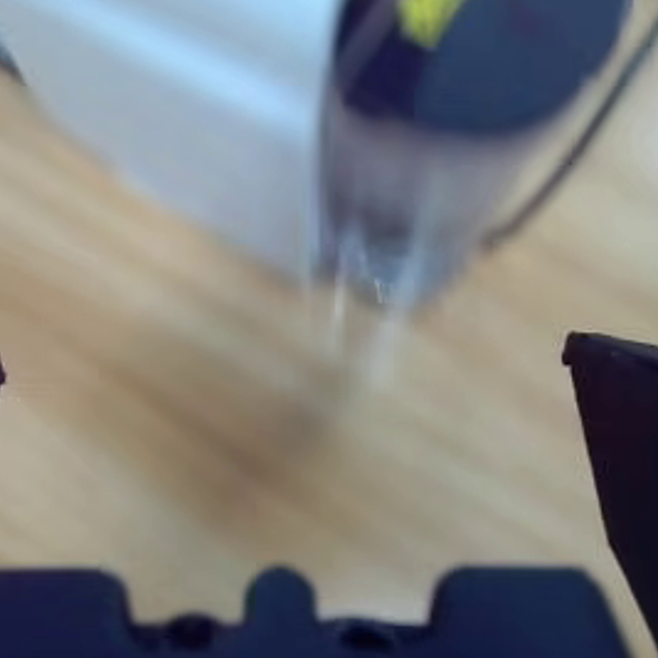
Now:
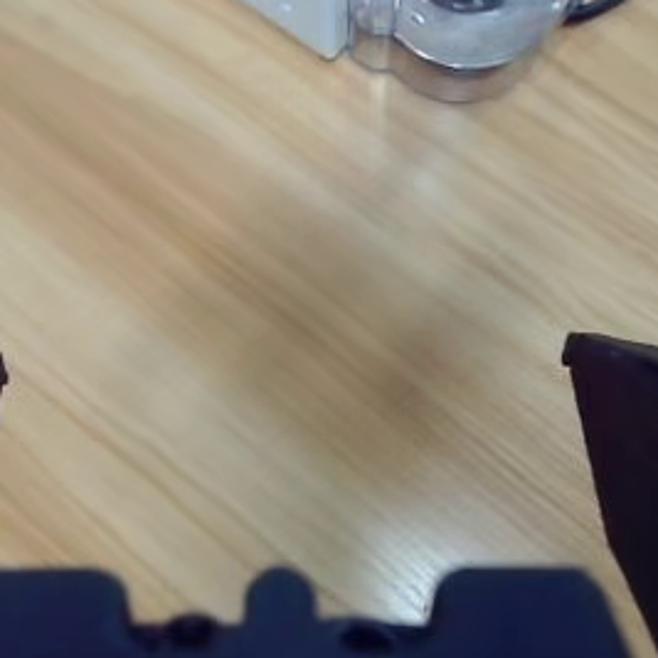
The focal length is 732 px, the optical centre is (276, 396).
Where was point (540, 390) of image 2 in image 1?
[487, 532]
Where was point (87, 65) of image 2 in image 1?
[105, 296]
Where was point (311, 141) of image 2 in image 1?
[290, 347]
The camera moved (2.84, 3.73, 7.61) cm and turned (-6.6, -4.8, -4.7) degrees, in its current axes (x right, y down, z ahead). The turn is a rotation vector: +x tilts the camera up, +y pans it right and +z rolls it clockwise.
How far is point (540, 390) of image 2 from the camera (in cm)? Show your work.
In image 1: (487, 532)
Lens distortion: small
With the camera's turn undone = (487, 532) rotated by (6.6, 4.8, 4.7) degrees = (542, 468)
Disparity in y = 468 - 390 = 78 px
Pixels from centre = 468 - 396 = 72 px
Depth = (focal length * move down - pixels from centre * move ahead) / disparity = (732 * 3.73 - 72 * 7.61) / 78 = (2730.36 - 547.92) / 78 = 2182.44 / 78 = 28.0 cm
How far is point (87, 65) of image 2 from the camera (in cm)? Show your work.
In image 1: (105, 296)
Lens distortion: small
With the camera's turn undone = (105, 296) rotated by (6.6, 4.8, 4.7) degrees = (178, 199)
Disparity in y = 199 - 65 = 134 px
Pixels from centre = 199 - 396 = -197 px
Depth = (focal length * move down - pixels from centre * move ahead) / disparity = (732 * 3.73 - (-197) * 7.61) / 134 = (2730.36 - (-1499.17)) / 134 = 4229.53 / 134 = 31.6 cm
